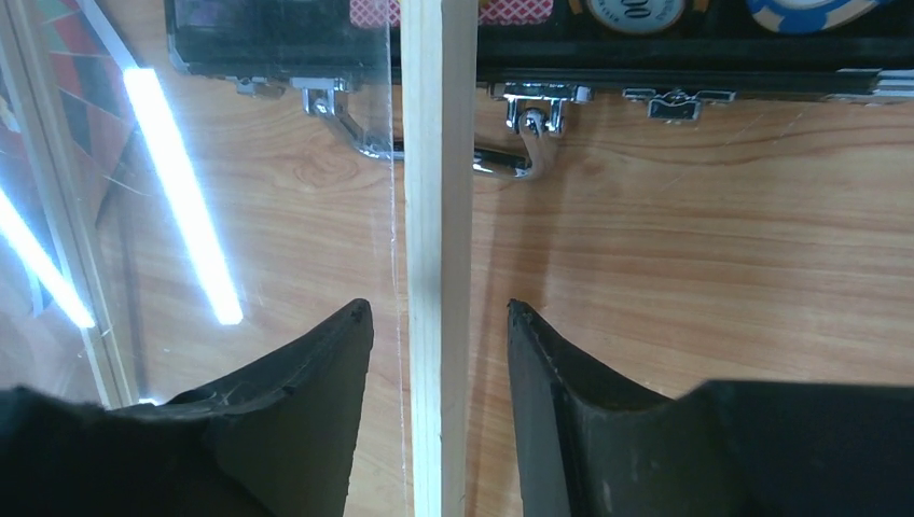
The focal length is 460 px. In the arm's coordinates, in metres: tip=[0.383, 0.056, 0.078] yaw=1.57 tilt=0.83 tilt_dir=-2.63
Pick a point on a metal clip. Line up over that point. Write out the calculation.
Metal clip: pixel (674, 107)
Spot straight below the gripper: (433, 311)
Offset right in the image ≈ 0.065 m
Offset up in the image ≈ 0.061 m
Image right, in the arm's axes = (cos(yaw), sin(yaw)) = (cos(1.57), sin(1.57)) = (0.001, 1.000)
Image up, in the arm's axes = (-sin(yaw), cos(yaw)) = (-1.000, 0.001)
Move = offset right × image right + offset up × image up = 0.065 × (0.001, 1.000) + 0.061 × (-1.000, 0.001) = (-0.061, 0.065) m
Target = tip + move = (0.383, 0.056) + (-0.061, 0.065) = (0.322, 0.121) m
Distance to move = √((-0.061)² + 0.065²) = 0.089 m
Lined up already (within 0.02 m)? 0.089 ≥ 0.02, so no
